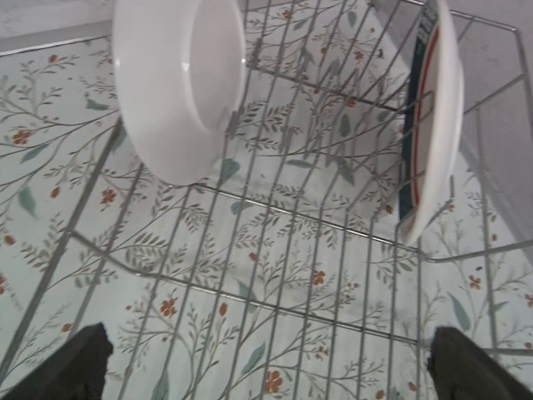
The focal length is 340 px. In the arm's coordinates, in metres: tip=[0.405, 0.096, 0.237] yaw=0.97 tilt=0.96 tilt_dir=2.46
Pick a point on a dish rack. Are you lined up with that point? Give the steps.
Dish rack: at (300, 195)
Where the gripper would land if lowered vertically: (240, 346)
Offset right in the picture ≈ 0.057 m
Offset up in the picture ≈ 0.131 m
Picture right, in the arm's axes = (cos(yaw), sin(yaw)) = (cos(0.97), sin(0.97)) = (0.565, 0.825)
Picture up, in the arm's axes = (-sin(yaw), cos(yaw)) = (-0.825, 0.565)
Move = offset right * picture right + offset up * picture up = 0.057 * (0.565, 0.825) + 0.131 * (-0.825, 0.565) = (-0.076, 0.121) m
Goal = tip + move = (0.405, 0.096) + (-0.076, 0.121) = (0.329, 0.217) m
Distance to move = sqrt((-0.076)^2 + 0.121^2) = 0.143 m
Lined up (within 0.02 m)? 0.143 >= 0.02, so no
